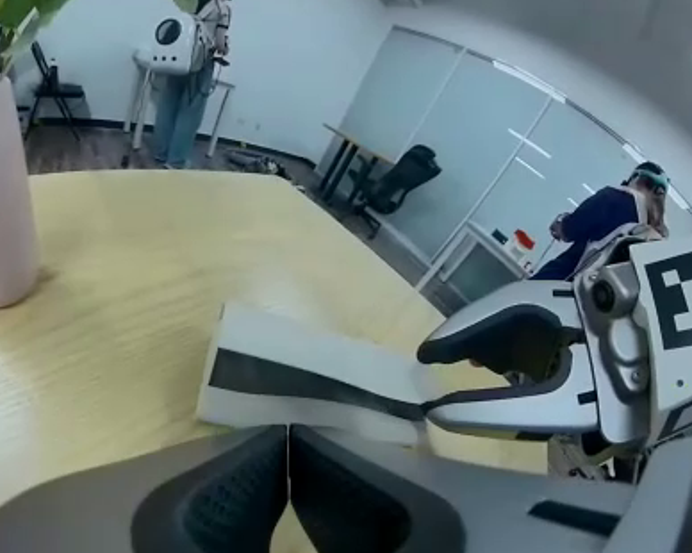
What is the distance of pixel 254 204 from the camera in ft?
1.134

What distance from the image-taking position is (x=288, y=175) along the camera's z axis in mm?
2893

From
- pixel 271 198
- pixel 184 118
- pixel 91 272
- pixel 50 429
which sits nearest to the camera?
pixel 50 429

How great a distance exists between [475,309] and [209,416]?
186 mm

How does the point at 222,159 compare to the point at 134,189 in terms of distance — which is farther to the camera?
the point at 222,159

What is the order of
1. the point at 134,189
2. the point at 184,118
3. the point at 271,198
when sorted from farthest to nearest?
the point at 184,118 > the point at 271,198 > the point at 134,189

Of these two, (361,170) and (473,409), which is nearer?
(473,409)

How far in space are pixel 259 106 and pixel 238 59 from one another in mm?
609

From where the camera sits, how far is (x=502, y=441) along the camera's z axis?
0.262 metres

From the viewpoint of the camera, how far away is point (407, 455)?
7.9 cm

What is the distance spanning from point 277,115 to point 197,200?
347.8cm

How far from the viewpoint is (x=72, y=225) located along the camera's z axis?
156 mm

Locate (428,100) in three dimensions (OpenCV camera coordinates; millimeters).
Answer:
(1062, -2101, 3018)

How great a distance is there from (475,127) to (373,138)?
4.075 feet

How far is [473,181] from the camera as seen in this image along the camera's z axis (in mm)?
2914

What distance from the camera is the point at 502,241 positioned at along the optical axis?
245.1 centimetres

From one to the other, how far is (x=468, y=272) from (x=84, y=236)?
3.241 m

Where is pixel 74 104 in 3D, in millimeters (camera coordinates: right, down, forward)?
(-2277, -1619, 1425)

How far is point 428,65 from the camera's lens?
294.3 cm

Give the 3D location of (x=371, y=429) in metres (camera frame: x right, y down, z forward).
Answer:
(0.020, 0.100, 0.166)

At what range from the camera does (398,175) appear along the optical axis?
2.527m

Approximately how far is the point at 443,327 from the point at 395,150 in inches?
139.35

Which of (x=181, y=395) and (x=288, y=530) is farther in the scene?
(x=181, y=395)
